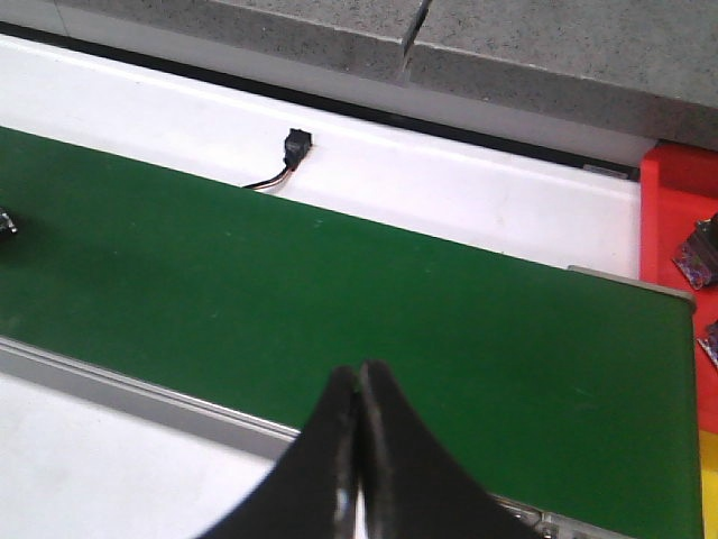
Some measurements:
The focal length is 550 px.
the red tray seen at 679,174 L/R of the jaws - Right.
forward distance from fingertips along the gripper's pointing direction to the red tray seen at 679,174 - 14.0 inches.
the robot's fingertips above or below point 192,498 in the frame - Above.
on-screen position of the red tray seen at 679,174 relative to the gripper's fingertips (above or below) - Above.
